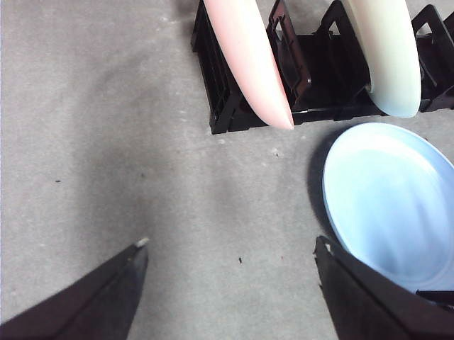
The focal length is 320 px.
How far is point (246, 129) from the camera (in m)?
0.36
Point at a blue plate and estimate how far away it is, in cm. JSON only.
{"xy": [390, 199], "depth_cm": 37.9}
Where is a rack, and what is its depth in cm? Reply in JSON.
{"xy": [319, 78], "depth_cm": 39.0}
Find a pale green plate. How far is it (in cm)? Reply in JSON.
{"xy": [386, 49], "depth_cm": 26.7}
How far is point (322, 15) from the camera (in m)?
0.46
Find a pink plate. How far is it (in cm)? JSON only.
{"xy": [248, 57], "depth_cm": 23.9}
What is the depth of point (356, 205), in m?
0.36
